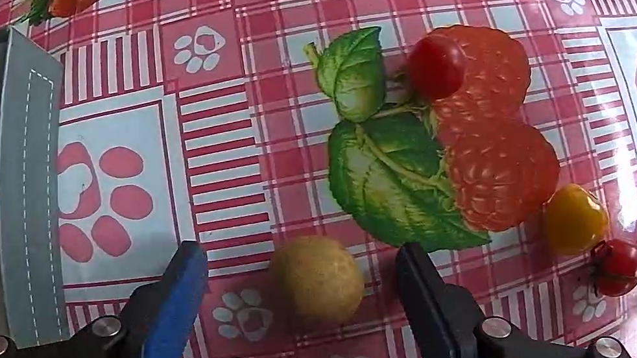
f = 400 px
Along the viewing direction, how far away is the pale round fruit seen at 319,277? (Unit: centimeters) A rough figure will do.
11 centimeters

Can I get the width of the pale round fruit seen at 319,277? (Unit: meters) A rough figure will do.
0.02 meters

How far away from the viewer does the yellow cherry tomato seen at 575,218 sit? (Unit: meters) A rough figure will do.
0.11 meters

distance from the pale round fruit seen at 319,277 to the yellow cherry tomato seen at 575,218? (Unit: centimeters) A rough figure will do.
8 centimeters

